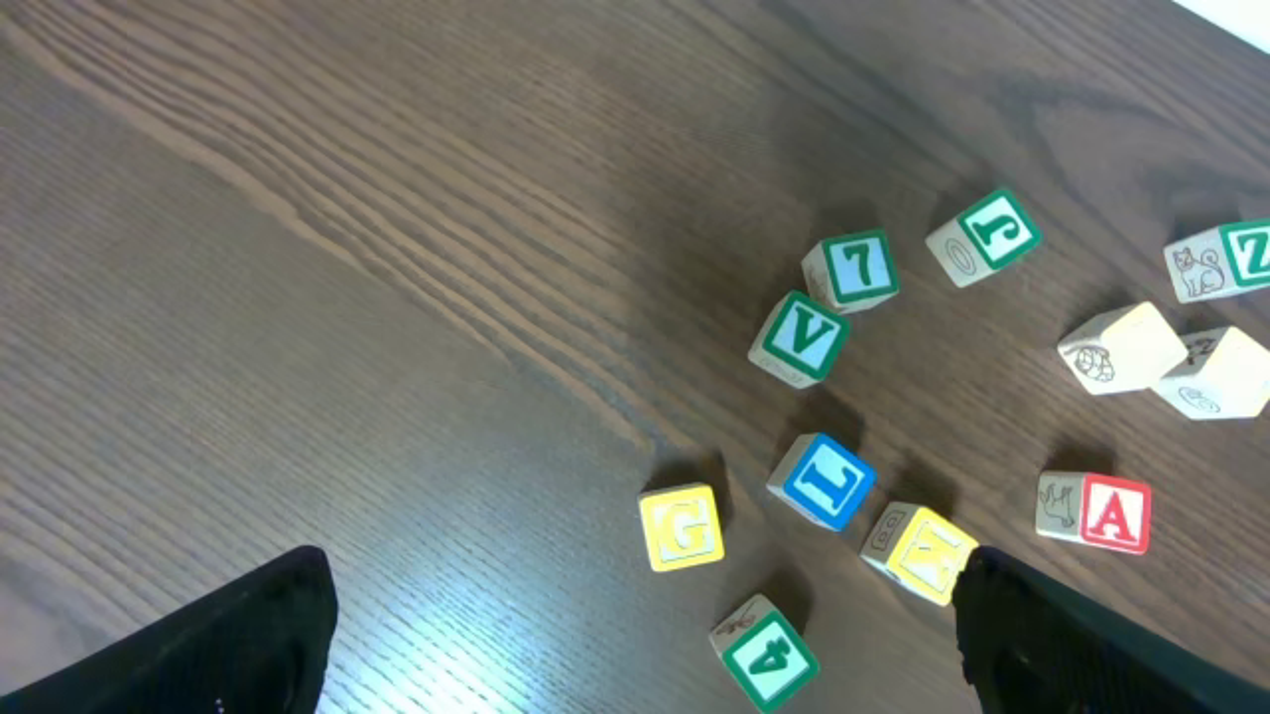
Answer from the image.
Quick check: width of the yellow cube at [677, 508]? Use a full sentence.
In reality, the yellow cube at [677, 508] is 1 in wide.
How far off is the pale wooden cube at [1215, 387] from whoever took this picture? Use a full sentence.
Seen from the camera, the pale wooden cube at [1215, 387] lies at a depth of 11 in.
